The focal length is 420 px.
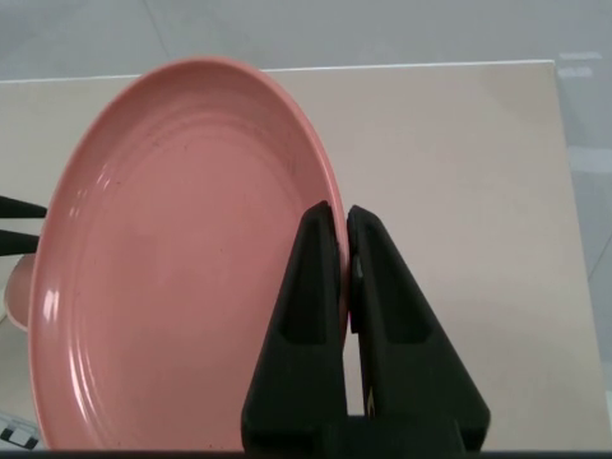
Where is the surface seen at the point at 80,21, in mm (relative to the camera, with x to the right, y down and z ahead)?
(-416, -386, 771)

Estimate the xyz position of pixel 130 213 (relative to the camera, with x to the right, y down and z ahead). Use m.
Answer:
(-0.076, -0.007, 0.182)

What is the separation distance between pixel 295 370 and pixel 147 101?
13.7 centimetres

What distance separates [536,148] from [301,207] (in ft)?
1.326

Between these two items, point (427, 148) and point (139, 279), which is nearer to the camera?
point (139, 279)

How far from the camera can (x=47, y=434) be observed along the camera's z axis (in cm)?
17.3

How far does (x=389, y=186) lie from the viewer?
0.449 metres

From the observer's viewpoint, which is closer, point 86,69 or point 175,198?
point 175,198

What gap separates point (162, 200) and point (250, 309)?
0.207 ft

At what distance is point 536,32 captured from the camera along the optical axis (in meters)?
0.538

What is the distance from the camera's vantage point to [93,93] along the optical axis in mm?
797

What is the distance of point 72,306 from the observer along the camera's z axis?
19.0cm

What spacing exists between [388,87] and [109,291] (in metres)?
0.507

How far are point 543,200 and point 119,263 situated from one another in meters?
0.377

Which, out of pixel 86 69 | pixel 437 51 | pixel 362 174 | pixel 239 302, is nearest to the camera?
pixel 239 302

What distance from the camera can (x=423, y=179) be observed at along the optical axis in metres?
0.447

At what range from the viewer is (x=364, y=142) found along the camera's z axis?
0.512 meters

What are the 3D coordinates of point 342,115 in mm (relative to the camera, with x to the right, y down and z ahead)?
(49, -155, 564)

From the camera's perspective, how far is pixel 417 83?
57.9cm

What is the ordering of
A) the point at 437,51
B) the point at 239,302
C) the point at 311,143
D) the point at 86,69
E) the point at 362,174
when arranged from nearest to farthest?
the point at 311,143 < the point at 239,302 < the point at 362,174 < the point at 437,51 < the point at 86,69

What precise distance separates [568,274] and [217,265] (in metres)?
0.305

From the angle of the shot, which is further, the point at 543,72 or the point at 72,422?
the point at 543,72

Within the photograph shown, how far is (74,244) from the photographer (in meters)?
0.191
